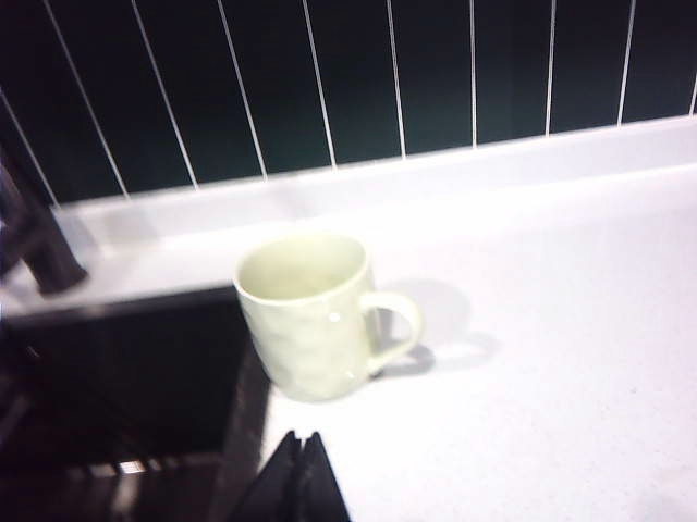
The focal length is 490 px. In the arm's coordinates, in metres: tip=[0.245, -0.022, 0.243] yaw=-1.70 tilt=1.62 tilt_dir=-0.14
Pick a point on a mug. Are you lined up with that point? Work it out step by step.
Mug: pixel (310, 301)
Where the gripper would land if lowered straight down: below the picture
Gap right in the picture ~ -0.030 m
Gap up in the picture ~ 0.170 m
Picture right, in the arm's axes = (cos(yaw), sin(yaw)) = (cos(-1.70), sin(-1.70)) = (-0.129, -0.992)
Picture up, in the arm's axes = (-sin(yaw), cos(yaw)) = (0.992, -0.129)
Move = gap right * picture right + gap up * picture up = -0.030 * (-0.129, -0.992) + 0.170 * (0.992, -0.129) = (0.173, 0.008) m
New position = tip + move = (0.245, -0.022) + (0.173, 0.008) = (0.418, -0.014) m
Distance to move = sqrt(0.173**2 + 0.008**2) = 0.173 m
Lined up (within 0.02 m)? 0.173 >= 0.02, so no
